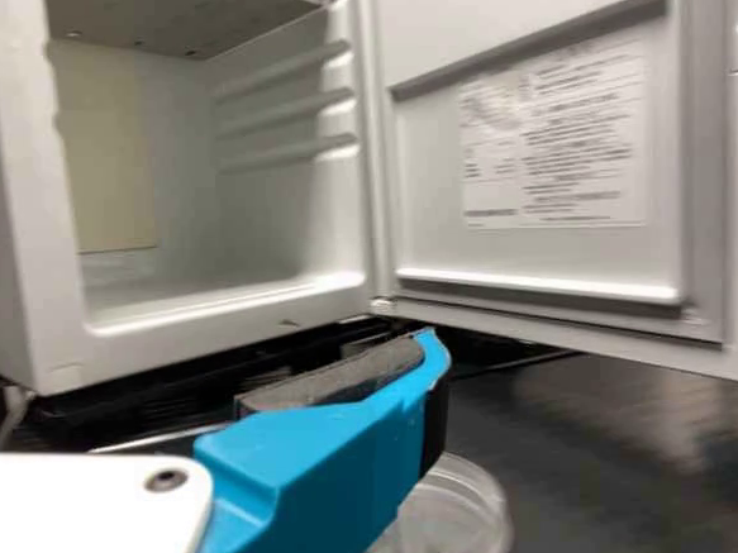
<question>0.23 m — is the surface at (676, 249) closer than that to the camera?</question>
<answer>No.</answer>
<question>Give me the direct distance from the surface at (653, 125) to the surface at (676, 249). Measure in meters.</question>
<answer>0.071 m.</answer>
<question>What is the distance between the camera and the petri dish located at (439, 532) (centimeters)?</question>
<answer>24.9 cm.</answer>
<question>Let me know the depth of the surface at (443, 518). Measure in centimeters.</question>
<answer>25.8 cm.</answer>
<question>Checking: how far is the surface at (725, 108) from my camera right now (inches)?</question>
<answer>11.7 in.</answer>
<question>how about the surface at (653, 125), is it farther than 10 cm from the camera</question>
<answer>Yes.</answer>
